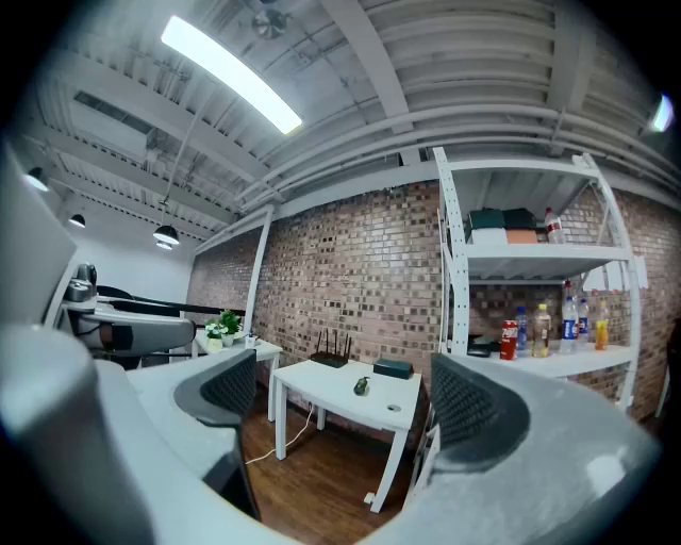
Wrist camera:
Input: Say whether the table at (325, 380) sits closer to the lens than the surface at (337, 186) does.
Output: Yes.
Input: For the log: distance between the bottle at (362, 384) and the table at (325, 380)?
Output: 0.24 m.
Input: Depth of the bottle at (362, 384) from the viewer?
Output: 0.70 m.
